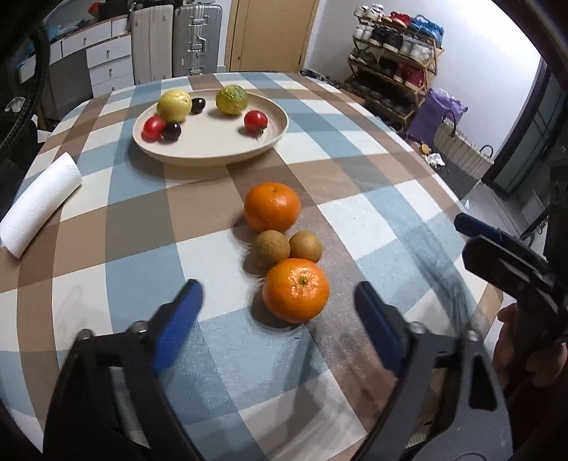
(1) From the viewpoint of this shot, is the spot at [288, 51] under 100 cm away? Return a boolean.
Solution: false
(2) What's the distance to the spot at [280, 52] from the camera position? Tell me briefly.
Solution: 205 cm.
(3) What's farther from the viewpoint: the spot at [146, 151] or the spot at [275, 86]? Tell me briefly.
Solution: The farther one is the spot at [275, 86].
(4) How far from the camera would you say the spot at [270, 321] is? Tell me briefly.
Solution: About 15 cm from the camera.
